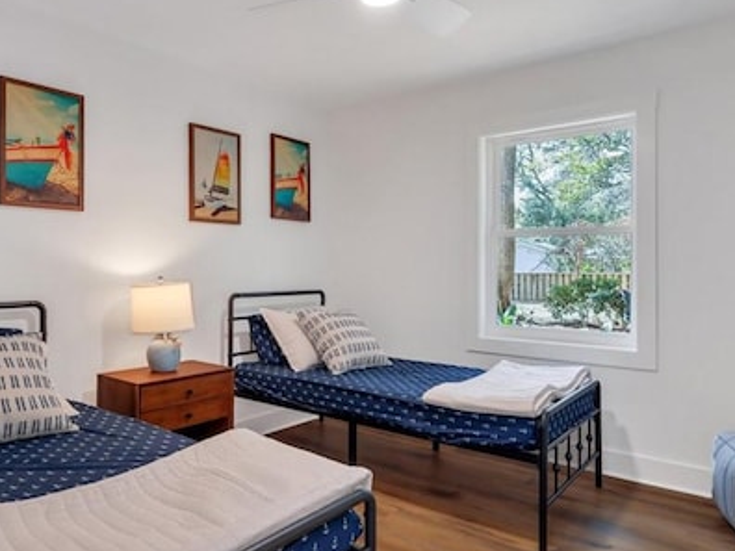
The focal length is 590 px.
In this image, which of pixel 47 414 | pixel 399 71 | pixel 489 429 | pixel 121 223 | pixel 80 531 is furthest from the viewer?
pixel 399 71

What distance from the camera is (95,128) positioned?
2.98m

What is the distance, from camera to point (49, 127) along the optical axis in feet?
9.07

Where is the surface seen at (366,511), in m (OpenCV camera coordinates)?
(-0.01, 0.63, 1.57)

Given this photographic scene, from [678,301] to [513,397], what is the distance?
124 centimetres

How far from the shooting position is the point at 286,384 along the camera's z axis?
3.27 metres

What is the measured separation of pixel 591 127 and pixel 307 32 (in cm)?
175

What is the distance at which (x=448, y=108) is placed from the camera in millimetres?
4031

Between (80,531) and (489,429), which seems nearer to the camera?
(80,531)

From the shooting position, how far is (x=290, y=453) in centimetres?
173

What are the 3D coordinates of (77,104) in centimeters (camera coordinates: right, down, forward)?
(-148, -87, 288)

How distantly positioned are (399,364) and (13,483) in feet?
7.79

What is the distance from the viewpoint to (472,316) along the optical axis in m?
3.91

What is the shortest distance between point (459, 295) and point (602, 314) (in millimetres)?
861

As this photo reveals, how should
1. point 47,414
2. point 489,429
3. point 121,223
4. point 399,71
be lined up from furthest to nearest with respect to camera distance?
point 399,71 → point 121,223 → point 489,429 → point 47,414

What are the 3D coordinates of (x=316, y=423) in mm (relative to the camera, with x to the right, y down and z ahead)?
(-384, 1087, 4279)

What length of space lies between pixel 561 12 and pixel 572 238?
4.39ft

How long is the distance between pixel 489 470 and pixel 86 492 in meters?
2.47

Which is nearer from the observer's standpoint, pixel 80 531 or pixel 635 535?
pixel 80 531

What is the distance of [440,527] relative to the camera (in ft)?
8.77

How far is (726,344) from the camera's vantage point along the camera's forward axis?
10.3ft

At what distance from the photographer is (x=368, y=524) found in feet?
5.18
